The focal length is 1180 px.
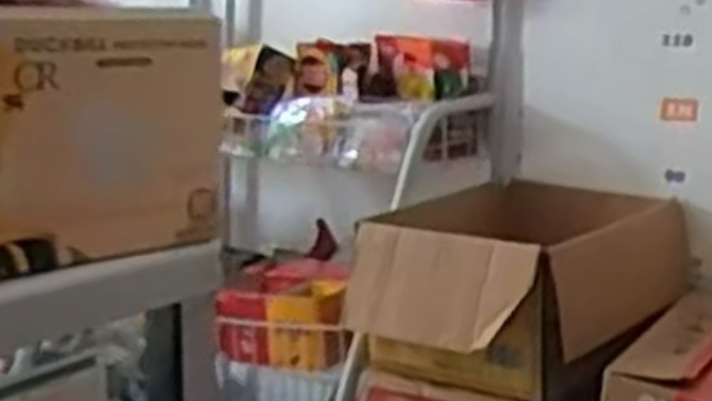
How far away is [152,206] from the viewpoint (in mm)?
609

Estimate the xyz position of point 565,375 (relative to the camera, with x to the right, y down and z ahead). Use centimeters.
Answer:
(25.4, 21.1, 142.9)

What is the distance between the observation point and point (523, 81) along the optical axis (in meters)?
1.81

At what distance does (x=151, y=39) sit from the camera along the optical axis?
0.59 m

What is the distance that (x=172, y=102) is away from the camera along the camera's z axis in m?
0.61

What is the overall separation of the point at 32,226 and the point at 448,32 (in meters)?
1.34

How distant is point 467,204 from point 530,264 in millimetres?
362

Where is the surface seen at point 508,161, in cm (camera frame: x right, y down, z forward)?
(24.2, -6.2, 185.7)

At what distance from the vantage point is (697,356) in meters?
1.38

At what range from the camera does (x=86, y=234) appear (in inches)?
23.11

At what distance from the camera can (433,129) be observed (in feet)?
5.70

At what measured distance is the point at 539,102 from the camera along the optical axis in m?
1.79

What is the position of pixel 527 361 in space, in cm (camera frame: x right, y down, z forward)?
(20.6, 19.3, 142.1)

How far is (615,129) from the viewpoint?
171.7 centimetres
